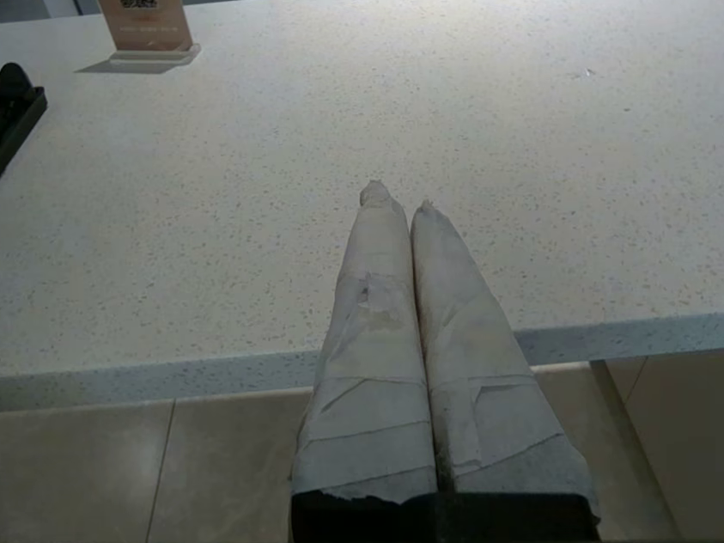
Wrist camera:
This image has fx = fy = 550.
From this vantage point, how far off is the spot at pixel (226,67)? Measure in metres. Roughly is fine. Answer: 0.61 m from the camera.
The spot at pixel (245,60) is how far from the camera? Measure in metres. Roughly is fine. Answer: Close to 0.62 m.
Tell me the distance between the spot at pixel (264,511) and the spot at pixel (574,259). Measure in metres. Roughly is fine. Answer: About 0.96 m, straight-line.
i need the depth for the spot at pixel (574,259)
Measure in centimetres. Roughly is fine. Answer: 38 cm from the camera.
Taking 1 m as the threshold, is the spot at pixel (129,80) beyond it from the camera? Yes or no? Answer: no
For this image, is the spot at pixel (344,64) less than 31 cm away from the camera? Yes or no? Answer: no
